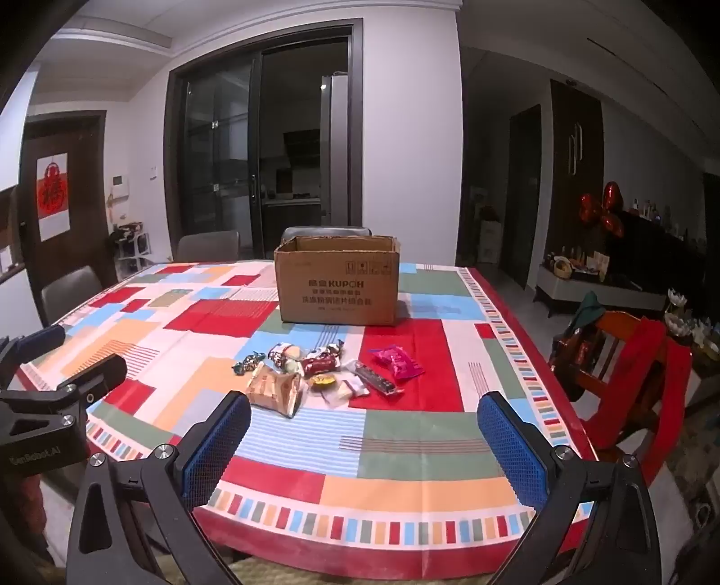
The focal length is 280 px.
<question>Tell me if the spot at pixel (391, 313) is nearer to the camera than 0.3 m. (yes/no)</question>
<answer>no</answer>
<question>What's the distance from my viewpoint to the spot at pixel (166, 234)? Tell me briefly.</question>
<answer>In camera coordinates, the spot at pixel (166, 234) has a depth of 1.80 m.</answer>
<question>What's the camera depth reading for the spot at pixel (166, 244)? Tell me briefly.</question>
<answer>The z-distance from the camera to the spot at pixel (166, 244) is 1.83 m.</answer>
<question>Find the distance between the spot at pixel (159, 427) and the camera. Tell me briefly.</question>
<answer>The depth of the spot at pixel (159, 427) is 0.28 m.</answer>
<question>Estimate depth: the spot at pixel (304, 109). Tell me briefly.</question>
<answer>The spot at pixel (304, 109) appears at a camera distance of 3.03 m.</answer>
